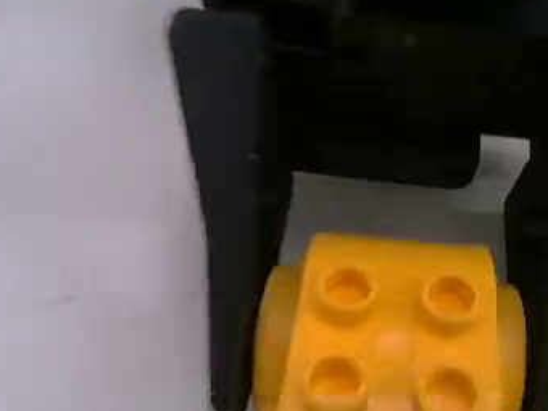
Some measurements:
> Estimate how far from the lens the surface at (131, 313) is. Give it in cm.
16.8cm
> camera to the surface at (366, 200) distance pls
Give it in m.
0.187m
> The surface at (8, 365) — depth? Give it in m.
0.162m
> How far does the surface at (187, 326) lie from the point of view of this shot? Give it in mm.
164mm
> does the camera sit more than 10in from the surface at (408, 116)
No
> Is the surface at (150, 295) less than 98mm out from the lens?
No
